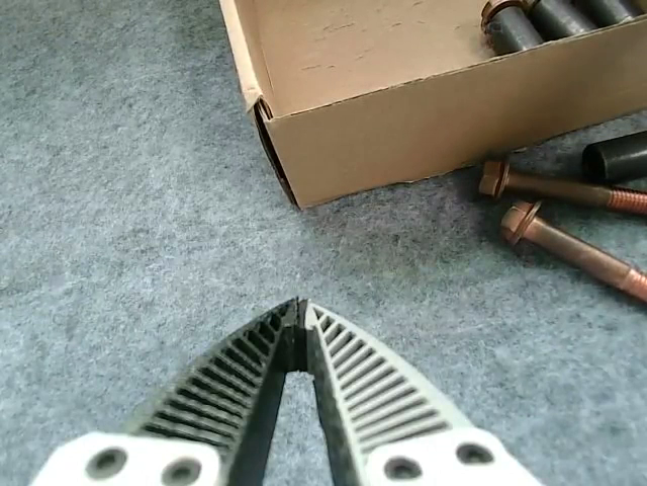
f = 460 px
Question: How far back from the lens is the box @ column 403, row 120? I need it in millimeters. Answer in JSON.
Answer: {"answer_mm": 160}

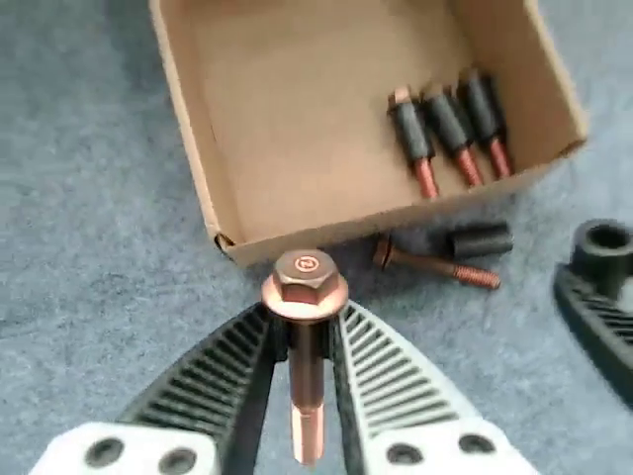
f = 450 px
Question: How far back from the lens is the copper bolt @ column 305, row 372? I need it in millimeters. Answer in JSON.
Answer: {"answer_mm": 123}

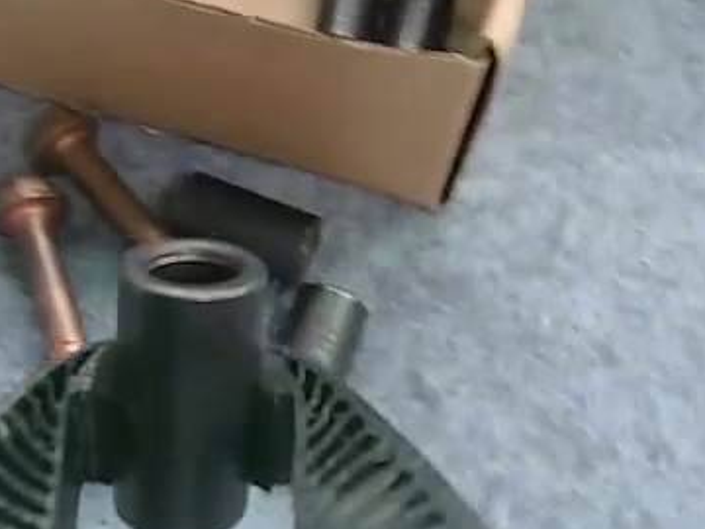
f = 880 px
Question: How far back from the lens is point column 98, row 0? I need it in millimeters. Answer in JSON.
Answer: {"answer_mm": 185}

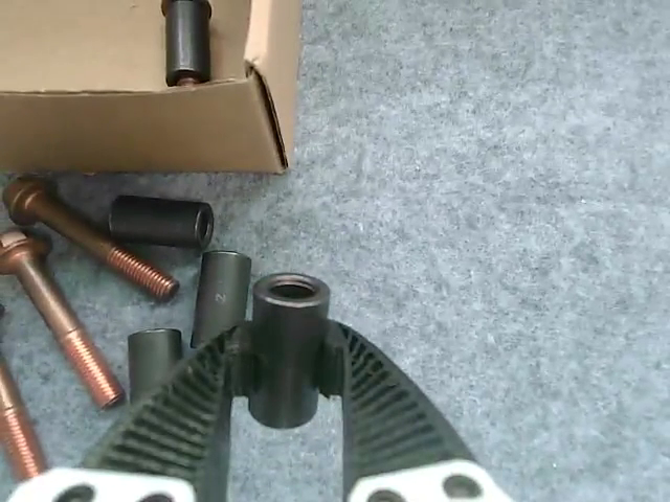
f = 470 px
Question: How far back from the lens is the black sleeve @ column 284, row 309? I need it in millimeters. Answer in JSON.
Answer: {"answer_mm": 108}

